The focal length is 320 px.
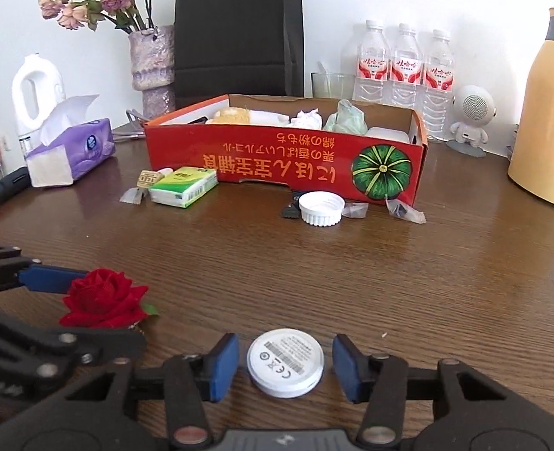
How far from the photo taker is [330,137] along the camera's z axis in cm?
30.1

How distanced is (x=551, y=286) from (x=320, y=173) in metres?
0.256

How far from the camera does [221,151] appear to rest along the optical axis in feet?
1.155

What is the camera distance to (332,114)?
49.8 centimetres

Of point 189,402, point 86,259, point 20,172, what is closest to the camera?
point 189,402

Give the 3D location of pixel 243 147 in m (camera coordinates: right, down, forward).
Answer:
(-0.036, -0.085, 0.340)

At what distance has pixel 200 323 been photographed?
192mm

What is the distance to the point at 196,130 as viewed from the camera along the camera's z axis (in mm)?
348

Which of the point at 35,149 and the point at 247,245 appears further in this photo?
the point at 35,149

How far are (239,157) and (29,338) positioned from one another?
28.5 cm

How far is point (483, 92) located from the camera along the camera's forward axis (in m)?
0.463

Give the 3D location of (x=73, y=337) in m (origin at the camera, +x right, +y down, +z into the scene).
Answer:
(-0.090, 0.046, 0.114)

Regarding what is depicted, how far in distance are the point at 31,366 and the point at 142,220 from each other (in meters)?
0.237

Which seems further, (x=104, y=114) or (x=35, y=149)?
(x=104, y=114)

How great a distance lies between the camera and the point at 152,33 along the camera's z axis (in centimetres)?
58.0

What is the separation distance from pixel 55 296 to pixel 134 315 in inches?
4.00

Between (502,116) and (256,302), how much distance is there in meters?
0.628

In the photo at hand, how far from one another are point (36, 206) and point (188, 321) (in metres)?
0.358

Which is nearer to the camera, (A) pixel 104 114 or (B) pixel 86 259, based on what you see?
(B) pixel 86 259

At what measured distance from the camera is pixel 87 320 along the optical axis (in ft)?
0.520

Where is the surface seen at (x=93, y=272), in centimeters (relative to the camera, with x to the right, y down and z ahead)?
(-12.2, 2.8, 18.6)

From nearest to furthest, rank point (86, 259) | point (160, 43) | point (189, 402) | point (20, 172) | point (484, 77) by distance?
1. point (189, 402)
2. point (86, 259)
3. point (20, 172)
4. point (484, 77)
5. point (160, 43)

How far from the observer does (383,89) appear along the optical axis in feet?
1.803
